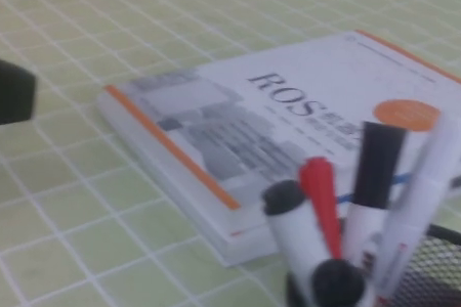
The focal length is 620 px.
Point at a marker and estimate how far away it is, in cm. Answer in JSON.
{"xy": [383, 139], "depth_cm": 22.5}
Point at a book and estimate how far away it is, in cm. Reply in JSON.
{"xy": [219, 129], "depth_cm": 44.0}
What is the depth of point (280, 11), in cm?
73.7
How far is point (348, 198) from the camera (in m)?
0.403
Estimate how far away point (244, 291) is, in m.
0.363
